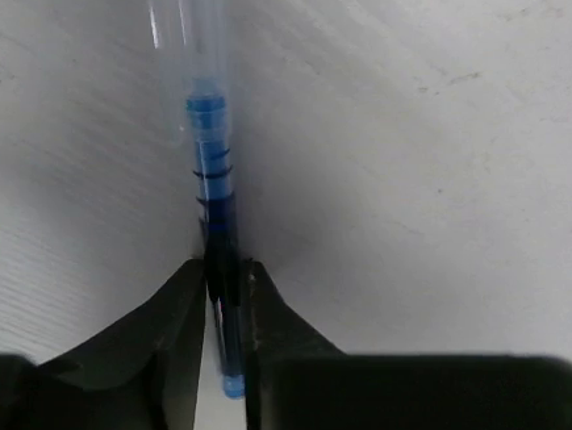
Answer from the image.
### What's the camera's distance to the counter near (462, 88)? Report lengths in centimeters. Number only.
11.7

### Checking: how far is pixel (570, 230) from my camera right now? Report lengths in centimeters. Number only.
14.5

### Tell me how far into the scene pixel (192, 261) sits, measured from the camera. Report lengths in centimeters. Number only.
13.9

### Kindly provide the distance between the counter near (462, 88) and pixel (192, 261). Report lengths in centimeters. Number only.
7.9

### Depth of pixel (284, 184) from the viewer? Report lengths in centimeters. Number only.
13.1

### What's the length of the vector from pixel (167, 207) to pixel (533, 41)? Report lengths in centimeters. Number only.
9.2

### What's the z-distance of pixel (167, 207) from the camera? Report lengths in centimeters. Number only.
13.3

